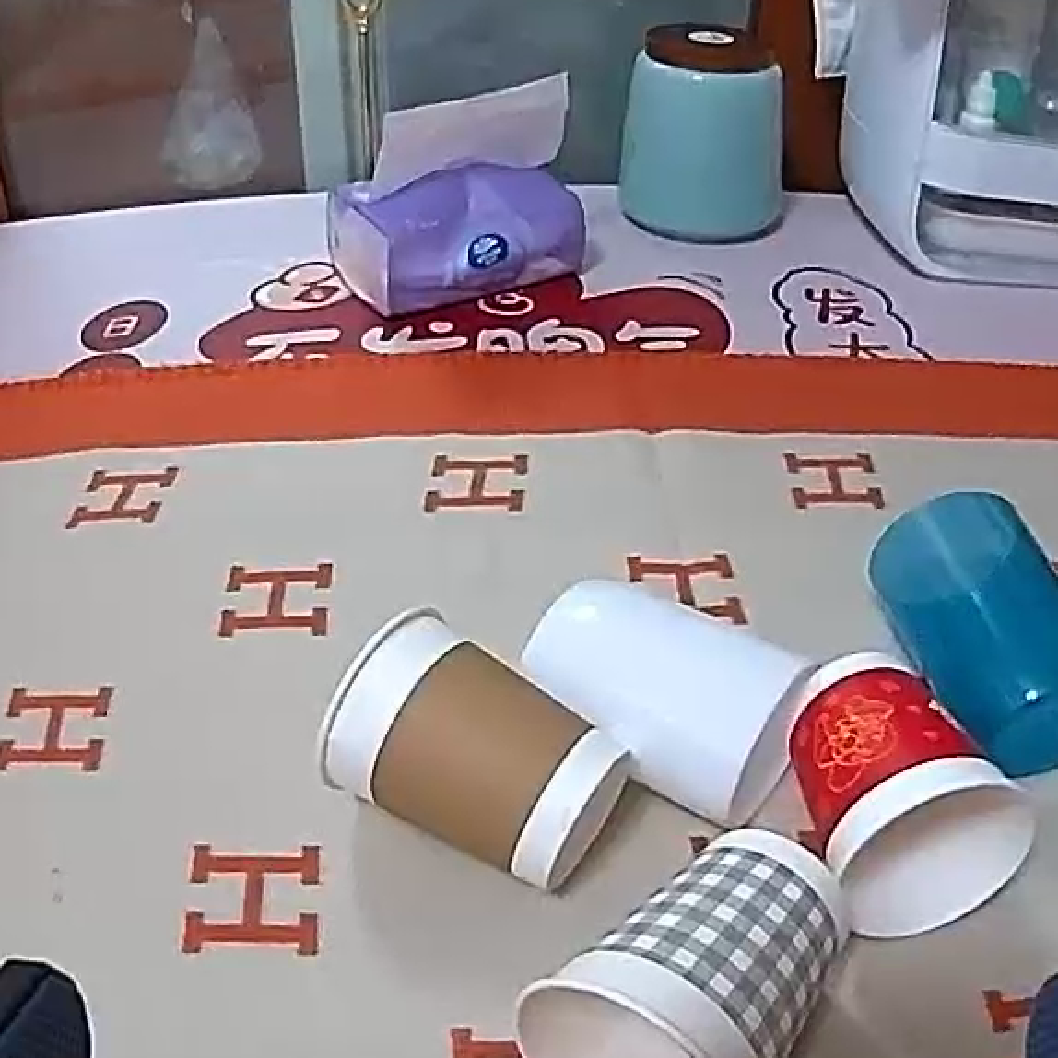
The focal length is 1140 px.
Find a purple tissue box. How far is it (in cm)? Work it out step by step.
Position in the image: (454, 236)
Edges: (332, 261), (583, 208)
Size in the image = √((583 − 332)² + (261 − 208)²) = 257 px
True size ≈ 15.5 cm
Depth = focal length × true size ÷ size in the image = 1140 × 15.5 ÷ 257 = 68.8 cm
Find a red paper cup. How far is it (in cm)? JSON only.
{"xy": [905, 799], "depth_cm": 31.8}
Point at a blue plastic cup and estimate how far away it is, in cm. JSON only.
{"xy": [998, 633], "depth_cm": 38.9}
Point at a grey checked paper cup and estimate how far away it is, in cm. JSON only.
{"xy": [693, 1001], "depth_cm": 27.2}
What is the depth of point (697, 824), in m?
0.391
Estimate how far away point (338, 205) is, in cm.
64.7
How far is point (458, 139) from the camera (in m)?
0.602
